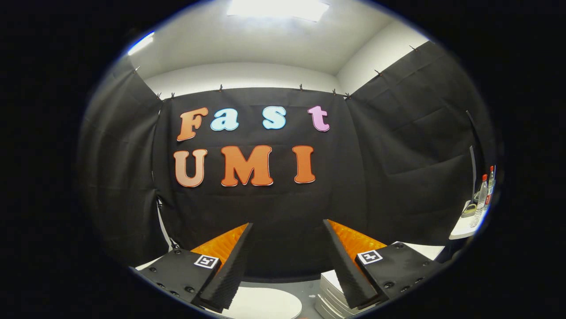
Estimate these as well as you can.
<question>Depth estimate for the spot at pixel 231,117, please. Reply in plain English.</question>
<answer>Roughly 44.9 inches from the viewpoint.</answer>
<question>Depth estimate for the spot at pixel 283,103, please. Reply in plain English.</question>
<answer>Roughly 50.2 inches from the viewpoint.</answer>
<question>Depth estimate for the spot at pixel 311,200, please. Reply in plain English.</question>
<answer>Roughly 42.8 inches from the viewpoint.</answer>
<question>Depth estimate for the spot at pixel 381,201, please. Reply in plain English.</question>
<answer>Roughly 39.2 inches from the viewpoint.</answer>
